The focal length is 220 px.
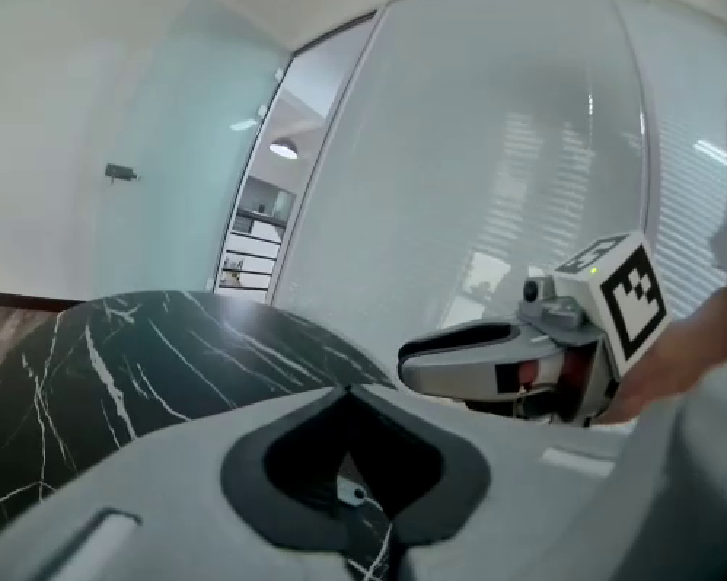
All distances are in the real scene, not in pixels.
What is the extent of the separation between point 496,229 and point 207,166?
69.71 inches

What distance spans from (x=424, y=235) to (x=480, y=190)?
0.649ft

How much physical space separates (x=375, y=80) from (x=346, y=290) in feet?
2.967

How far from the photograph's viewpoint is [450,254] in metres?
0.575

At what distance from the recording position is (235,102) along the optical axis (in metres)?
1.136

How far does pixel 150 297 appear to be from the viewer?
454mm

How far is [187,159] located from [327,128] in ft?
3.493

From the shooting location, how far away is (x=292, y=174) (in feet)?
7.071

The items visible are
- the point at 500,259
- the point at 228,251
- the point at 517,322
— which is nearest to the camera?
the point at 517,322

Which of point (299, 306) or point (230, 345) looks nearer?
point (230, 345)

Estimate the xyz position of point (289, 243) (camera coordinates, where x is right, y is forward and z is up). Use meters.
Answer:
(-0.335, 0.946, 0.212)

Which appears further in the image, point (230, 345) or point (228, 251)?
point (228, 251)

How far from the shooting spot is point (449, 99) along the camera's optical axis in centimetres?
55.7

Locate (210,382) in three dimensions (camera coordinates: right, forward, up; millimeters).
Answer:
(-274, 331, -170)

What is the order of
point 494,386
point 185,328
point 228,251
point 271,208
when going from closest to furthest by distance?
point 494,386 → point 185,328 → point 228,251 → point 271,208

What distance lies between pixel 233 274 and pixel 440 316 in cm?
214.1

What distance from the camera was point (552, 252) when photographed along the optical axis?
43.3cm

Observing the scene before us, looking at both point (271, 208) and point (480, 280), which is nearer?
point (480, 280)

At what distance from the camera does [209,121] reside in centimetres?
107.1

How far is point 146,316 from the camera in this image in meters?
0.384

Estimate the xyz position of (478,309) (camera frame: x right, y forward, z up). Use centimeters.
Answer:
(29.3, 53.0, -4.9)

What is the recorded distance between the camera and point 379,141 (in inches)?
27.82

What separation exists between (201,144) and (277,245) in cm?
133.5
